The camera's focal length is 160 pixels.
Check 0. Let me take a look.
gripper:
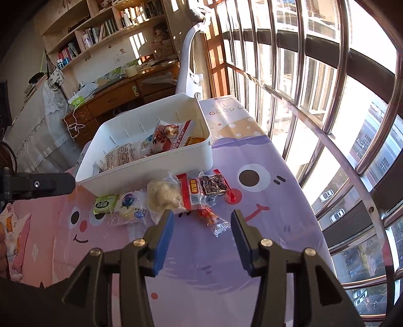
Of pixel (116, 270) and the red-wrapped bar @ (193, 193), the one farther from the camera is the red-wrapped bar @ (193, 193).
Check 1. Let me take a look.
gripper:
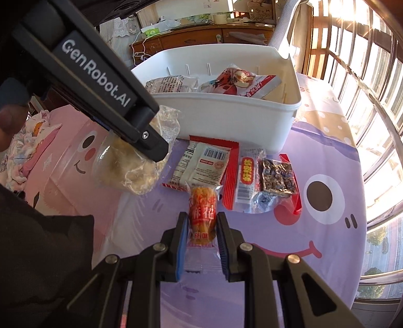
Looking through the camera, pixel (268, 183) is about 15 centimetres away.
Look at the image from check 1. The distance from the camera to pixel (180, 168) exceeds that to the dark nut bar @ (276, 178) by 4 centimetres.
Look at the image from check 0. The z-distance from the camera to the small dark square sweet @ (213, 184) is 27 centimetres.
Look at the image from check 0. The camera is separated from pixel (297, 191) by 25 centimetres.
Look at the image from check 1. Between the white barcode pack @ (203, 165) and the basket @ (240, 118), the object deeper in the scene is the white barcode pack.
